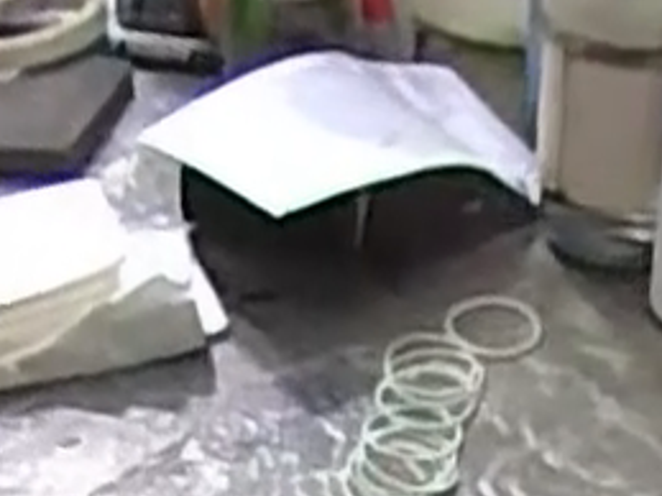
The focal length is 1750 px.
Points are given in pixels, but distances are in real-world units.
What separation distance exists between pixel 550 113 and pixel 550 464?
16.3 centimetres

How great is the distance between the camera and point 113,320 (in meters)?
0.753

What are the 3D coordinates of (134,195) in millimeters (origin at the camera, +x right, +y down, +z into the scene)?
(-99, -26, 878)

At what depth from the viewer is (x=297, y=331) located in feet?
2.554

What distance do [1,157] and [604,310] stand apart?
31.1 centimetres

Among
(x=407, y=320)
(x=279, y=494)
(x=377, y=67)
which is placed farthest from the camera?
(x=377, y=67)

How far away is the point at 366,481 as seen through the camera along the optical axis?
696 millimetres

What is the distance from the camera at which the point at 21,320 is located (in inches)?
29.83

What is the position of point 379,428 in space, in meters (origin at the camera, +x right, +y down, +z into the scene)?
(0.020, 0.075, 0.721)

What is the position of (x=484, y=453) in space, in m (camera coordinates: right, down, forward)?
(0.062, 0.084, 0.710)

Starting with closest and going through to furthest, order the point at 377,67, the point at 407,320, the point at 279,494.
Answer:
the point at 279,494
the point at 407,320
the point at 377,67

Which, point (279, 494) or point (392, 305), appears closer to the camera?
point (279, 494)

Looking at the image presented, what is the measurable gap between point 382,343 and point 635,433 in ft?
0.383

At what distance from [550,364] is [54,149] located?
285 mm

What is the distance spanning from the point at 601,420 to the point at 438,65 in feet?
0.840

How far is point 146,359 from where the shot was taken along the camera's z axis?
75.2 cm

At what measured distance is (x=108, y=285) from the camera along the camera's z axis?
0.750m

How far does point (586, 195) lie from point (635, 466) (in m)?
0.148

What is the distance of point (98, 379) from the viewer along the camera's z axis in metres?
0.750

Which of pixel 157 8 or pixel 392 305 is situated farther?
pixel 157 8

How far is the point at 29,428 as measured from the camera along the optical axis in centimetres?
73.2

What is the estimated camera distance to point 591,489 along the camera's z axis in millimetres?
699
